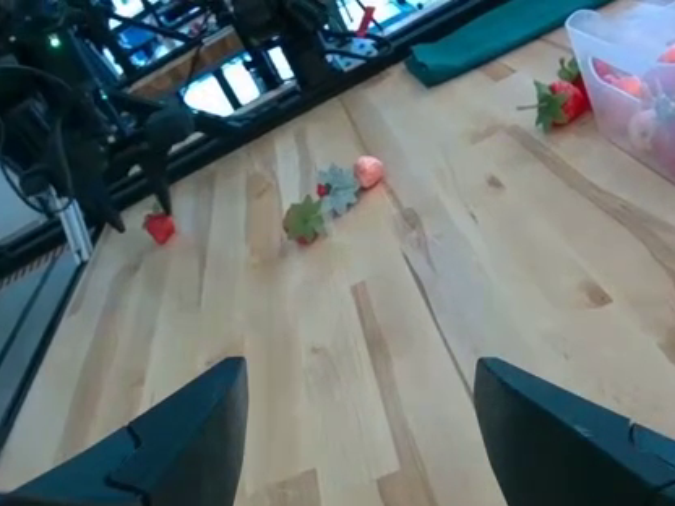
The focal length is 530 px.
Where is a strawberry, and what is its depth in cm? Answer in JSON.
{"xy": [560, 106], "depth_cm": 39.5}
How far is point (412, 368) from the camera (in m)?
0.296
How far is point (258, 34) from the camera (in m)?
0.652
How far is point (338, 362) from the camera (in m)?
0.327
